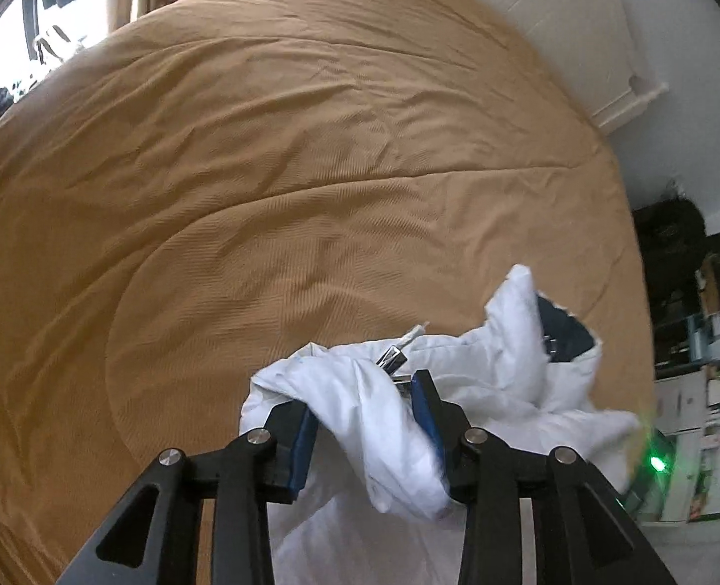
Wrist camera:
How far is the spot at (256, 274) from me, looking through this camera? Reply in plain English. Estimated at 0.243 m.
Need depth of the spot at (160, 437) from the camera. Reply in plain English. Its depth is about 0.172 m.
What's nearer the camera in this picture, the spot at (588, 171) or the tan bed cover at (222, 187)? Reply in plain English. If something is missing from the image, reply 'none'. The tan bed cover at (222, 187) is nearer the lens.
